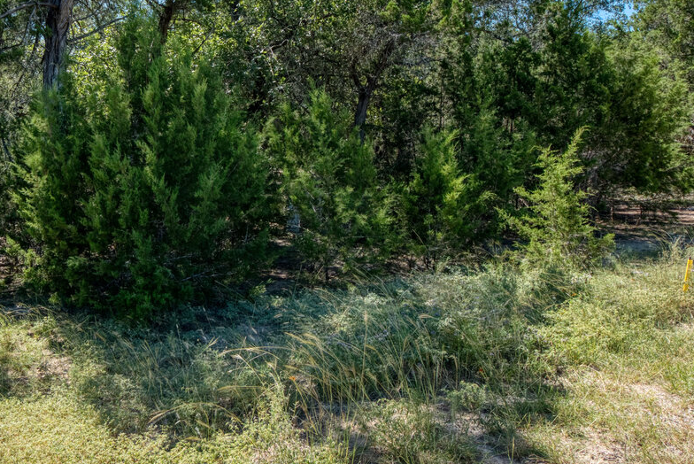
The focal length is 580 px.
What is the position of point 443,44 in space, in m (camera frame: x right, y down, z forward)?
(1.61, -3.35, 10.65)

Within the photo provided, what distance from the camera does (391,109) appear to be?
40.3 feet

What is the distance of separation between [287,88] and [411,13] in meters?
2.53

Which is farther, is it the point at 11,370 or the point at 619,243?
the point at 619,243

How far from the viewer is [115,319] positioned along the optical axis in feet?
22.0

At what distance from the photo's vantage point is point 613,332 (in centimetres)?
691

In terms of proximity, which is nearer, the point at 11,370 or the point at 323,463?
the point at 323,463

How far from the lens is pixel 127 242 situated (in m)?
6.58

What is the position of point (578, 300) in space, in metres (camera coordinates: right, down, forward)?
(2.57, 0.75, 7.66)

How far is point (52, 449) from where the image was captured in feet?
12.6

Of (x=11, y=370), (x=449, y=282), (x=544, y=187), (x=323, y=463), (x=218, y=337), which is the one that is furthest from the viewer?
(x=544, y=187)

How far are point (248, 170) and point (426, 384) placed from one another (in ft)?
10.8

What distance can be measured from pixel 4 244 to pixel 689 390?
7819 millimetres

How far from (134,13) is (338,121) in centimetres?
349

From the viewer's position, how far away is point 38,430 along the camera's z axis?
4084 millimetres

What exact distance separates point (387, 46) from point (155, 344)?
22.6ft

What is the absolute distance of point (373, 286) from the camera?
816 centimetres

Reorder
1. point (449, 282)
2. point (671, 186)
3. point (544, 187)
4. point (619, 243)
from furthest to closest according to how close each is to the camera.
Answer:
point (671, 186), point (619, 243), point (544, 187), point (449, 282)

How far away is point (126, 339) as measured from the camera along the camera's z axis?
6134 mm

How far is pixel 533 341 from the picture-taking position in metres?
6.77

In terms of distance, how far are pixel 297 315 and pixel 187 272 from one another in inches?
60.5

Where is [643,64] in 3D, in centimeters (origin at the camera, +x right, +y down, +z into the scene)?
(629, -378, 1420)
